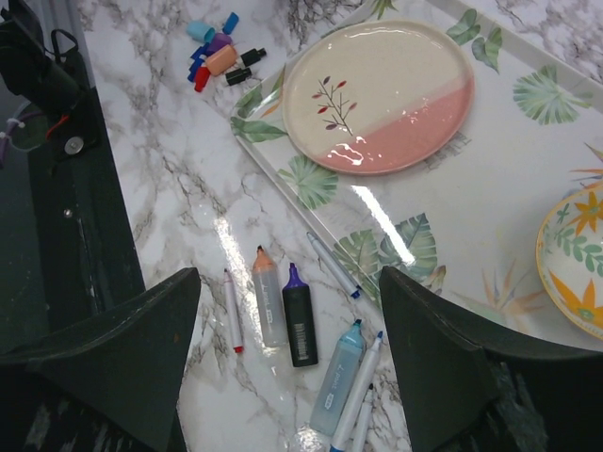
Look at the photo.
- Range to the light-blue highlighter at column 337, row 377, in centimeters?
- ~32.5 cm
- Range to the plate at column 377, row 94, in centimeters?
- ~41.3 cm
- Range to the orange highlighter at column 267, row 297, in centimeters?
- ~36.4 cm
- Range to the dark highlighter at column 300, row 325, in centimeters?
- ~34.8 cm
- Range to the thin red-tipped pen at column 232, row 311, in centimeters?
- ~37.4 cm
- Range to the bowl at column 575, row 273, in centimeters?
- ~31.0 cm
